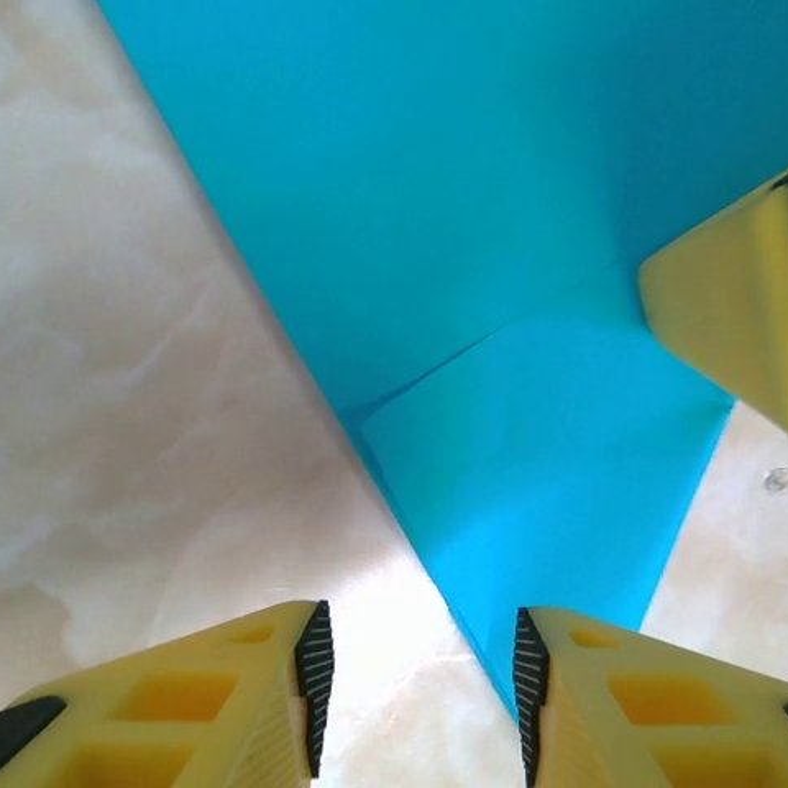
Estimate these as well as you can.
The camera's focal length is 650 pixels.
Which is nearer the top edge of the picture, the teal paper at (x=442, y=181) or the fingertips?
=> The teal paper at (x=442, y=181).
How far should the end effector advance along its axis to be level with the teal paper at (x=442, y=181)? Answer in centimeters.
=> 5.1 centimeters.
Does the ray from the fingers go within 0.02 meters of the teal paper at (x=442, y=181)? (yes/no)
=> No.
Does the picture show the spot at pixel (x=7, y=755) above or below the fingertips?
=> Below.
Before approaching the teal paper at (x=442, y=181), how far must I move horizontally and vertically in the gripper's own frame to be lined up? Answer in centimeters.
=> Right by 0.3 centimeters and up by 5.6 centimeters.
